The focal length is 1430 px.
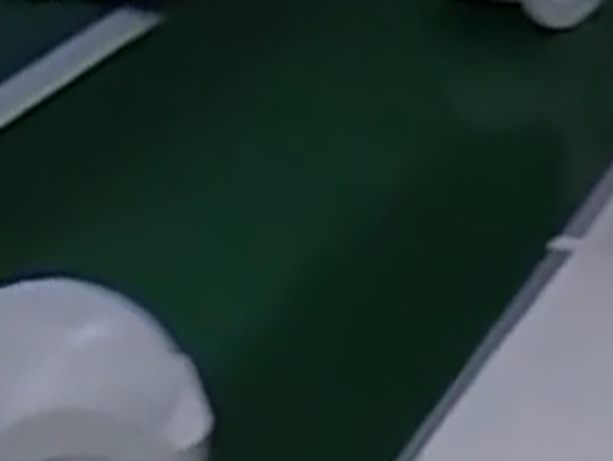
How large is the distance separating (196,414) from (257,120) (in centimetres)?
59.4

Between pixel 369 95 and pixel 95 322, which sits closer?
pixel 95 322

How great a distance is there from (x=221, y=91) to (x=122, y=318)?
53.9cm

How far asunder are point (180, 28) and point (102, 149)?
0.455 feet

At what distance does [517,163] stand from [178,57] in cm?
26.7

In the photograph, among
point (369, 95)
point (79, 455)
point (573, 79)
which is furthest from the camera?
point (369, 95)

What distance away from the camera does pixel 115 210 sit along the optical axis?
1.194 metres

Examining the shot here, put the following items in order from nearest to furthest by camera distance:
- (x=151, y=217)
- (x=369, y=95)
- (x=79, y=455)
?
(x=79, y=455)
(x=369, y=95)
(x=151, y=217)

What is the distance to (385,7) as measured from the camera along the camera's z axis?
3.315ft

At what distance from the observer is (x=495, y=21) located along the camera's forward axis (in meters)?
0.941

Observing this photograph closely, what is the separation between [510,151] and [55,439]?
622mm

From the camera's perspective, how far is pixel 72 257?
3.996 feet

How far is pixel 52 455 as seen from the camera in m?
0.533

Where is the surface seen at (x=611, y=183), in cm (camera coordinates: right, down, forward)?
(15.1, -2.4, 69.7)

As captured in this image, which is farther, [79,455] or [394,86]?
[394,86]

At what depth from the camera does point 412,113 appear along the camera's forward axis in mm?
1086

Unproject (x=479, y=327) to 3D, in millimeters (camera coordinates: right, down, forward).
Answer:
(153, 86, 1262)

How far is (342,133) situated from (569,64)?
0.754 feet

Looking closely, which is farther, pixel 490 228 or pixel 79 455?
pixel 490 228

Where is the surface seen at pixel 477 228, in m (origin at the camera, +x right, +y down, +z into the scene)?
(0.140, -0.002, 1.173)

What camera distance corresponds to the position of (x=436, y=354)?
1.296 metres

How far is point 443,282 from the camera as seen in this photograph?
123.7cm

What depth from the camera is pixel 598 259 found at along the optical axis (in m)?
0.673
